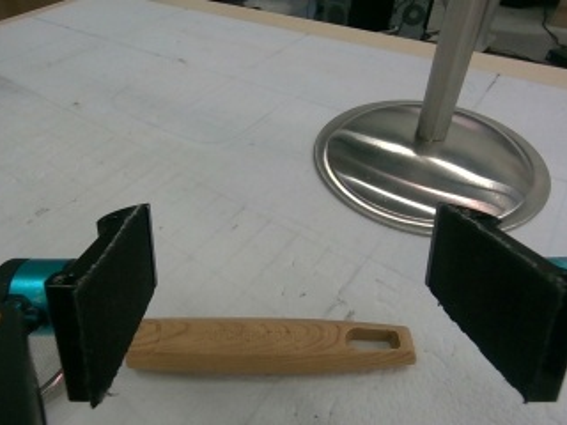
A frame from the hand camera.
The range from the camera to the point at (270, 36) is 43 cm.
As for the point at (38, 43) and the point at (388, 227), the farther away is the point at (38, 43).
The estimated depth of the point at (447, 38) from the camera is 22 cm.
